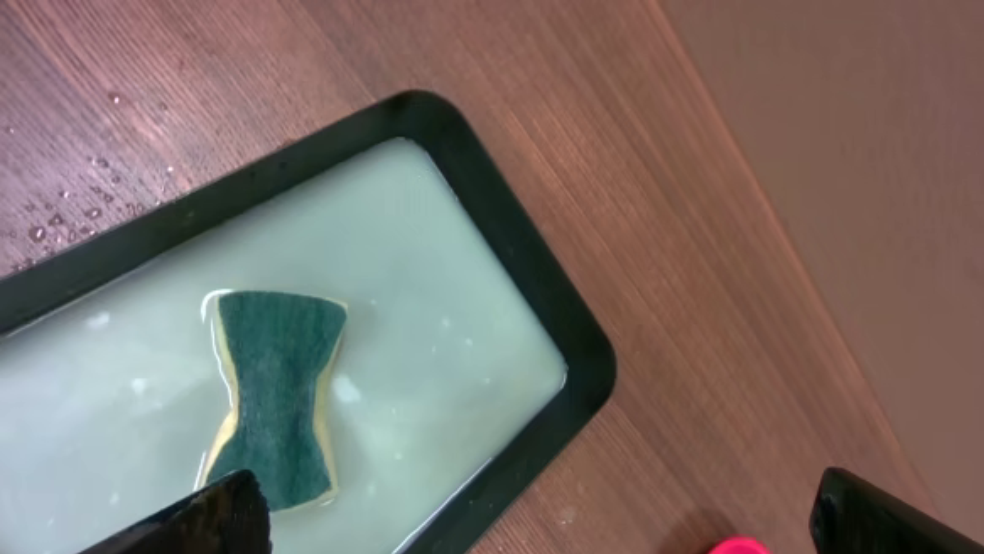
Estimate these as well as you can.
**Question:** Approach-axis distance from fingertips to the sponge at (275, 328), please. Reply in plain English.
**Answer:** The gripper's remaining advance to be level with the sponge at (275, 328) is 124 mm.

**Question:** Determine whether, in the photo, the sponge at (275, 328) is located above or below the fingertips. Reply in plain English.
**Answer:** In the photo, the sponge at (275, 328) is above the fingertips.

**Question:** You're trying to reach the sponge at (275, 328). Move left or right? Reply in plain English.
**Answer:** The sponge at (275, 328) is positioned to the gripper's left.

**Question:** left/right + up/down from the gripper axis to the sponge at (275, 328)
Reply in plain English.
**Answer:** The sideways and vertical offset from the gripper's axis to the sponge at (275, 328) is 107 mm left and 33 mm down.

